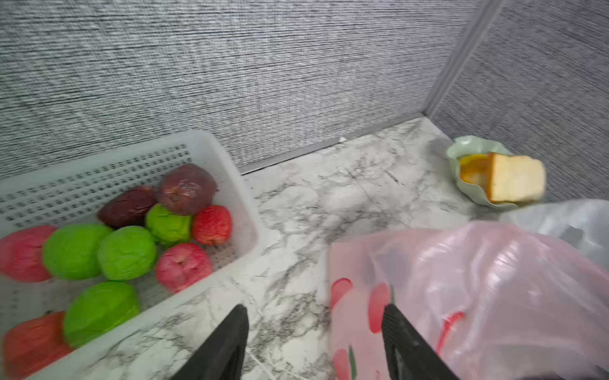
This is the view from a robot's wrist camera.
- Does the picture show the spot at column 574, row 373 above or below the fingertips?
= below
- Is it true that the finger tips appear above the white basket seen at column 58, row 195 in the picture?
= no
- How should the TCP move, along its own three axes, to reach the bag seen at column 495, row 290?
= right by 18.9 cm; down by 9.4 cm; forward by 9.0 cm
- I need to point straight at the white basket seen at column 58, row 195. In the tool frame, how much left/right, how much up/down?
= left by 37.5 cm; down by 5.7 cm
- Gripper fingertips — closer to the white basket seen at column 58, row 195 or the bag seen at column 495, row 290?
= bag
